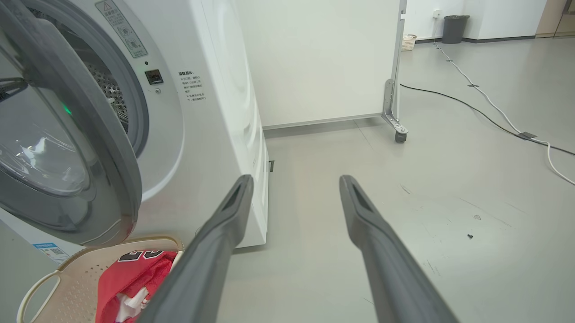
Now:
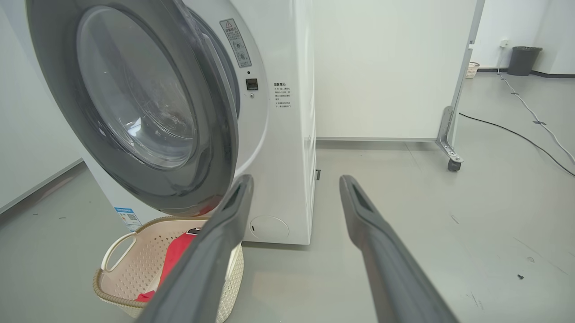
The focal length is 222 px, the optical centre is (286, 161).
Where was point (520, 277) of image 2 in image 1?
[470, 236]
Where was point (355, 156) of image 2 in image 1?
[307, 141]
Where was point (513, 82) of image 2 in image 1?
[447, 50]
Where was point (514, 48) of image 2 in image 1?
[445, 18]
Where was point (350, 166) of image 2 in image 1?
[304, 152]
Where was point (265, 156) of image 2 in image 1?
[191, 159]
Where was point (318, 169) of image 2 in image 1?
[271, 160]
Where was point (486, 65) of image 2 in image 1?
[423, 36]
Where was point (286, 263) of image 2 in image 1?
[243, 267]
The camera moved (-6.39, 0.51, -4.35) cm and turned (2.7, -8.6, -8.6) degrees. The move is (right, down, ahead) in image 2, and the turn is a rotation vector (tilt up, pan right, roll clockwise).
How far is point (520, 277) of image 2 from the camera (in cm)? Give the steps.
Match in image 1: (470, 236)
Lens distortion: too large to triangulate
Depth ~ 48.9 cm
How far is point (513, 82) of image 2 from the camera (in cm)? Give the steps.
Match in image 1: (447, 50)
Lens distortion: too large to triangulate
Depth ~ 200.4 cm
